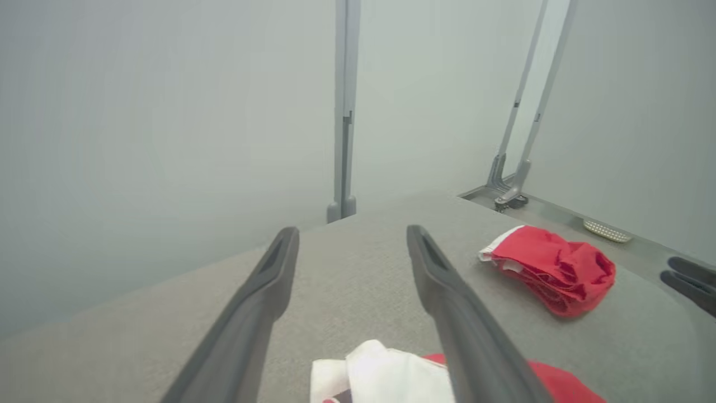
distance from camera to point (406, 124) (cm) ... 75.1
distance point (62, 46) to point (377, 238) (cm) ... 49.9
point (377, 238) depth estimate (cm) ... 47.9
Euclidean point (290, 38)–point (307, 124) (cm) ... 15.3
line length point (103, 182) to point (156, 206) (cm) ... 7.9
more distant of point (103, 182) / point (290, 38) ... point (290, 38)
